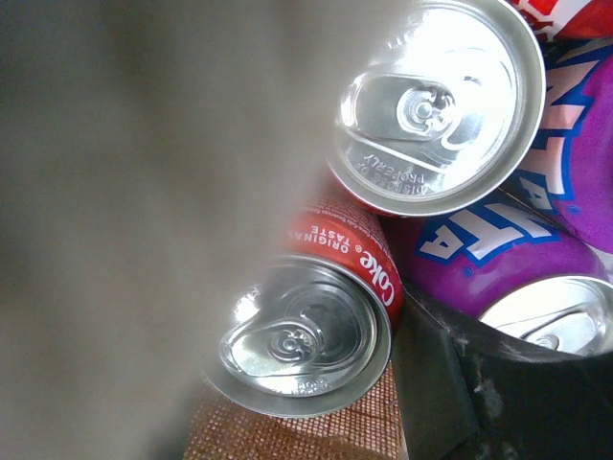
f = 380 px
pixel 491,307 z-depth (cm) = 11
pixel 300,271 depth from viewpoint (cm) = 9
farther object (pixel 456,72 | pixel 516,308) = pixel 516,308
viewer distance to pixel 556,272 (cm) = 11
distance camera to pixel 358,189 (cm) = 11
pixel 523,291 camera depth (cm) = 11
